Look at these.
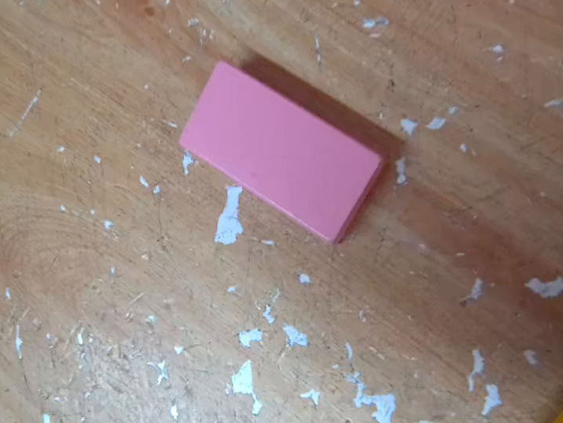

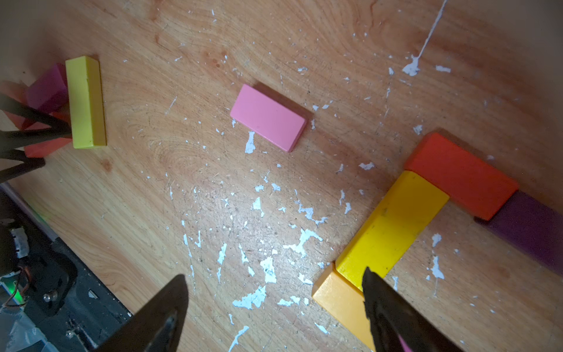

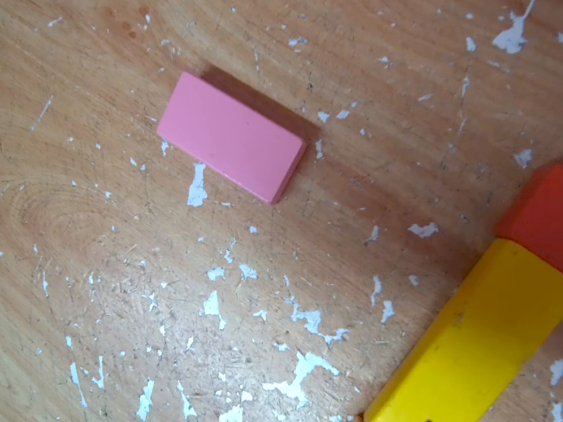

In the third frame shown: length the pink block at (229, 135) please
6.1 cm.
